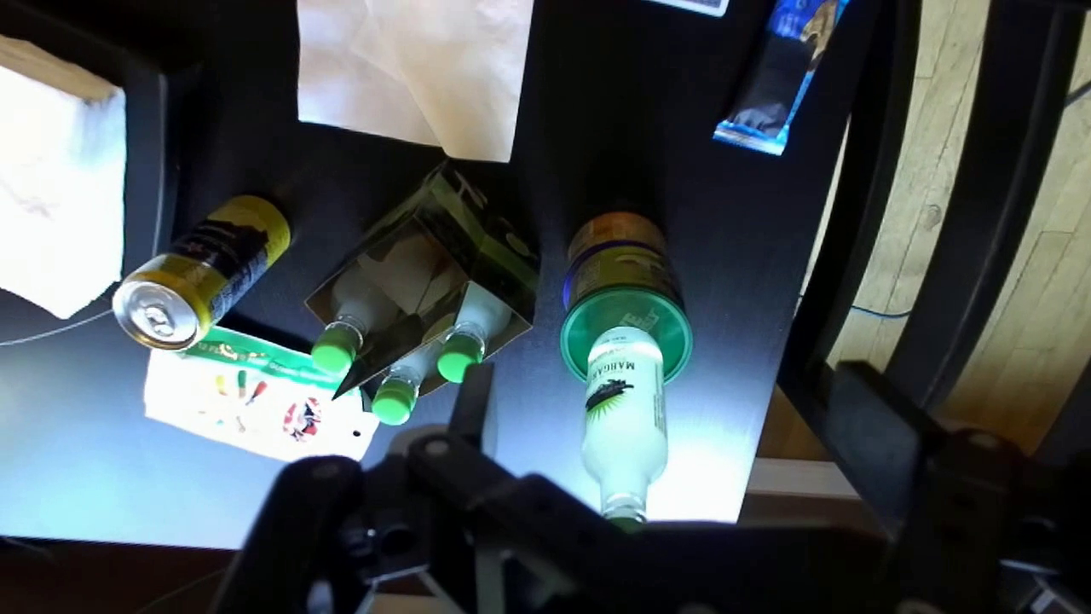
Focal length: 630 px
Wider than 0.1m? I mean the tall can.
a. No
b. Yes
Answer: a. No
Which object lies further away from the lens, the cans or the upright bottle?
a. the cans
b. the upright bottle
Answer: a. the cans
